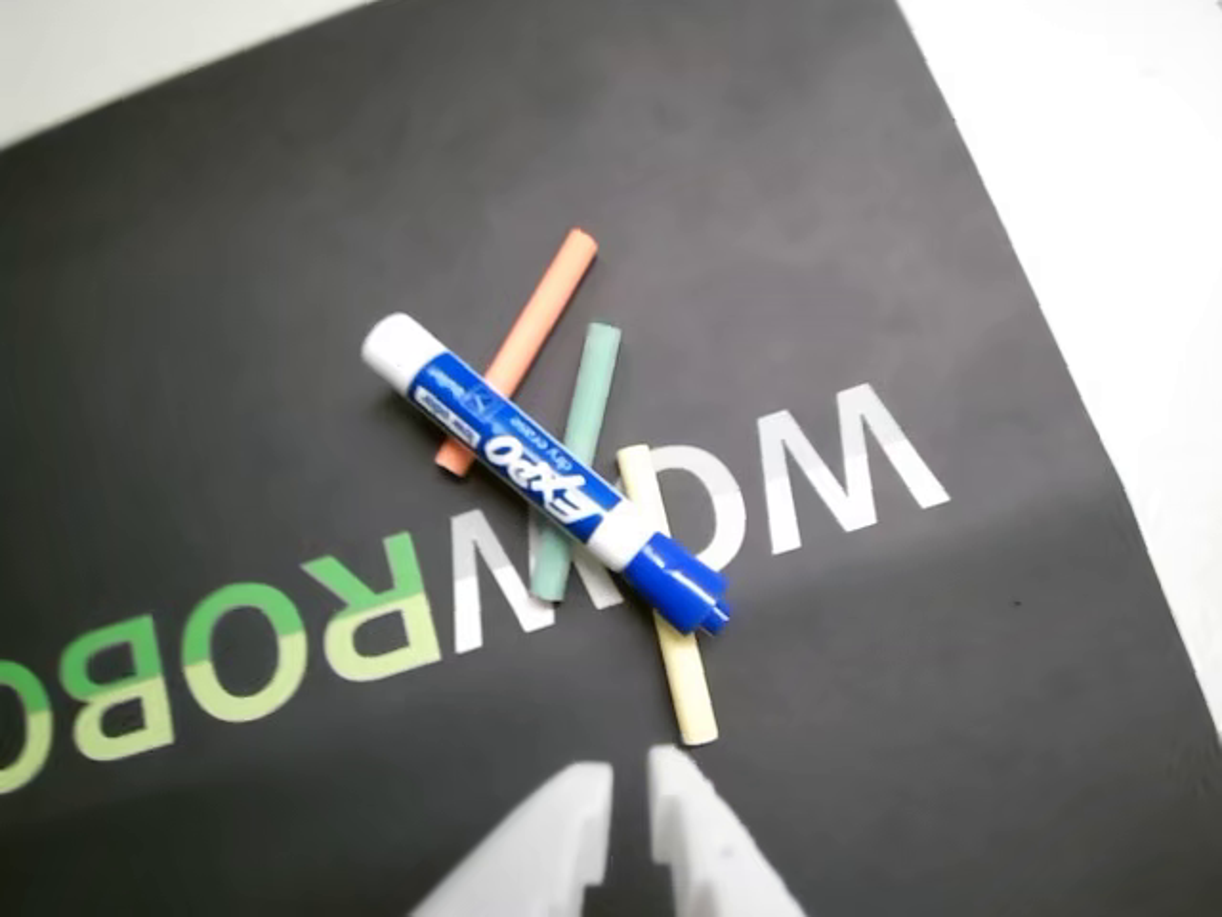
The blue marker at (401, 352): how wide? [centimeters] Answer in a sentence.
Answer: From the image, the width of the blue marker at (401, 352) is estimated at 1.6 centimeters.
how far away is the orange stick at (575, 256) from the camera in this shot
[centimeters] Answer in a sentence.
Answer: The orange stick at (575, 256) lies at roughly 19.6 centimeters from the camera.
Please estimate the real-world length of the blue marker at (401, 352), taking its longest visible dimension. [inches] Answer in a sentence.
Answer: Tip to tip, the blue marker at (401, 352) measures about 4.7 inches.
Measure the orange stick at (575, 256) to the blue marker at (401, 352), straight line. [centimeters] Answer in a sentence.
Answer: The distance from the orange stick at (575, 256) to the blue marker at (401, 352) is 5.8 centimeters.
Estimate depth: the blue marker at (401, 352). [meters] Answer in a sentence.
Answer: Along the camera's viewing axis, the blue marker at (401, 352) is 0.177 meters out.
